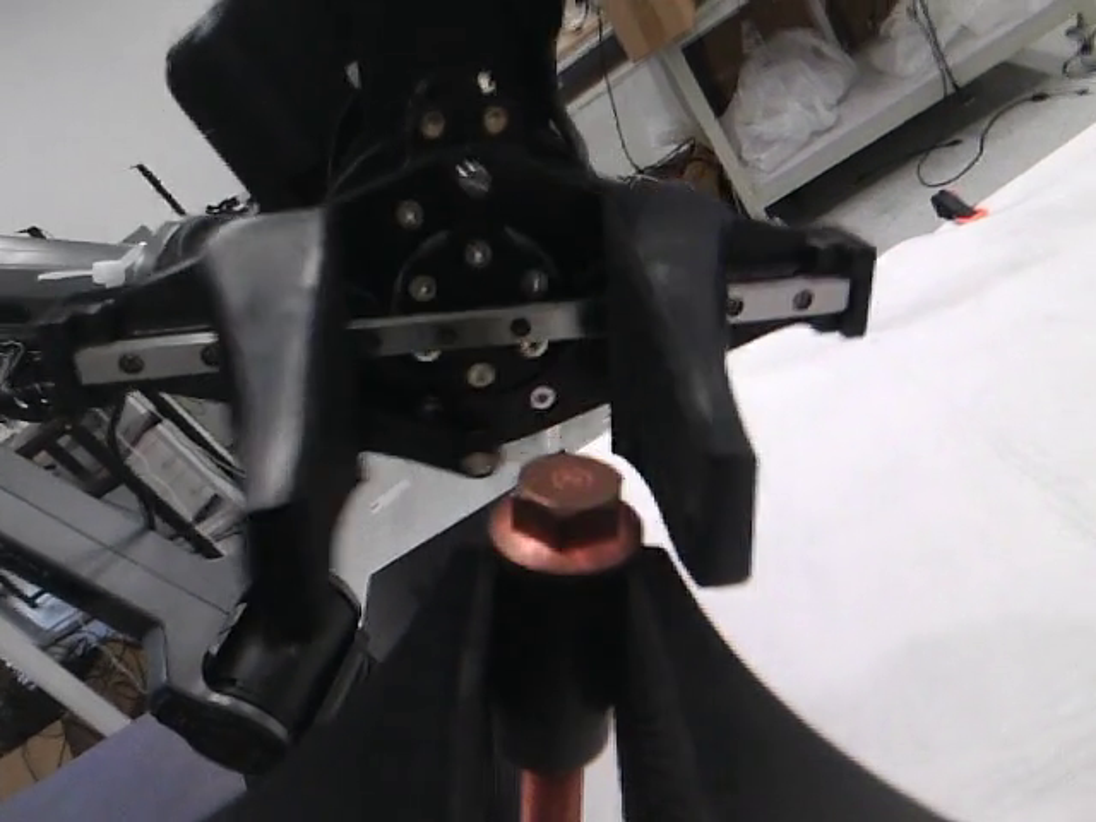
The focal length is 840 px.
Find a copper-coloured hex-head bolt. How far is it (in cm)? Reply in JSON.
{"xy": [565, 523], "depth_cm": 10.2}
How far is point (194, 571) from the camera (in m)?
0.483
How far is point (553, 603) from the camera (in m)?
0.103
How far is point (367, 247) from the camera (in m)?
0.164
